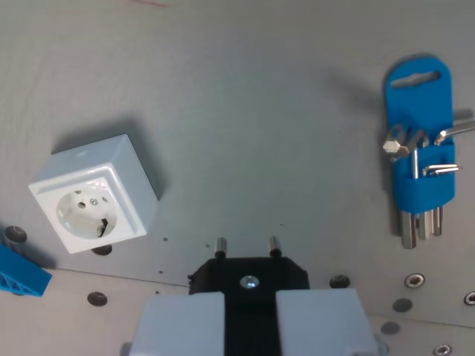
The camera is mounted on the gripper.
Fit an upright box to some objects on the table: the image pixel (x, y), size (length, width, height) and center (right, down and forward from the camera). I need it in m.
1. white power socket: [99, 193]; [0.062, 0.062, 0.052]; [-0.100, 0.010, 0.328] m

